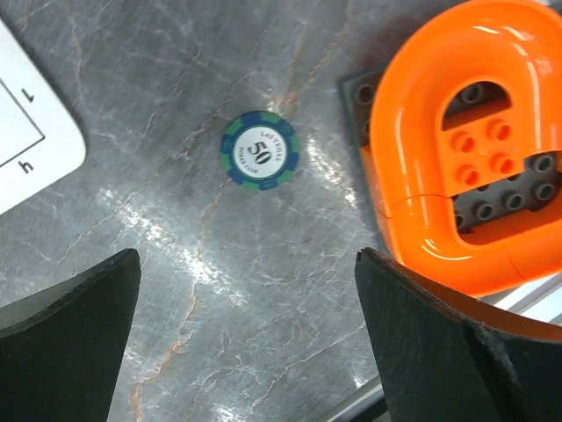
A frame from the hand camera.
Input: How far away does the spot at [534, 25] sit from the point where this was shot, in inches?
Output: 6.4 in.
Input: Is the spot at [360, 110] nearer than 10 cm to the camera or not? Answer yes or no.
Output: No.
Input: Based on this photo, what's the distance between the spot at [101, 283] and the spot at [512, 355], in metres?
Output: 0.099 m.
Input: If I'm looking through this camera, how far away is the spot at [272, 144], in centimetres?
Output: 18.9 cm.
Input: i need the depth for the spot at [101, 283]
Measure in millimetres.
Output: 107 mm.
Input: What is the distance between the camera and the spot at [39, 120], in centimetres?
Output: 17.0 cm.
